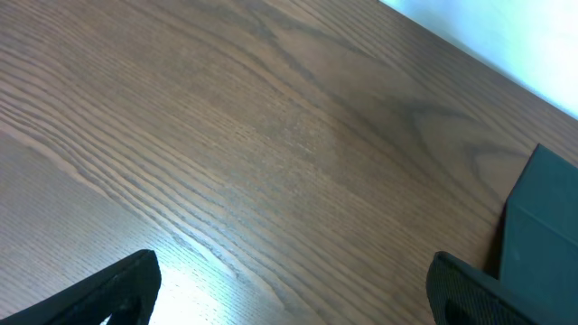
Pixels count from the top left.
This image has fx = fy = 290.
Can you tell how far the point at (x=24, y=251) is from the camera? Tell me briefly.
Depth: 303 mm.
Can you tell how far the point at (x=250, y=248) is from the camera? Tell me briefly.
Depth: 311 mm.
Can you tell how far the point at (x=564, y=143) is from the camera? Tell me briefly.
Depth: 333 mm.
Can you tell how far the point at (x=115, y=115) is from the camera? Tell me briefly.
Depth: 318 mm.
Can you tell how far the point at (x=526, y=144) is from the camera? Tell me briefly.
Depth: 332 mm.
